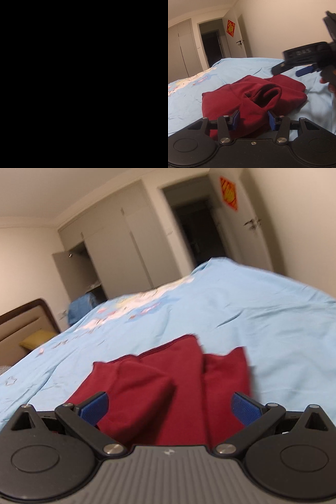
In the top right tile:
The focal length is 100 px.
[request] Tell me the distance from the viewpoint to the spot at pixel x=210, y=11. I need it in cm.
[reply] 223.6cm
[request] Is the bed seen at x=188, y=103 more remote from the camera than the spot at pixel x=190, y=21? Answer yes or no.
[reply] no
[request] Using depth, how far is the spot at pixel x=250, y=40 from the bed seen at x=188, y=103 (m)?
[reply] 2.456m
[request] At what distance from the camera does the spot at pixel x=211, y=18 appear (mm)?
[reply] 2343mm
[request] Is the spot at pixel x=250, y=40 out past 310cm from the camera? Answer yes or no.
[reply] no
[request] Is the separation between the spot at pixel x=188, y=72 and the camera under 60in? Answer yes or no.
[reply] no
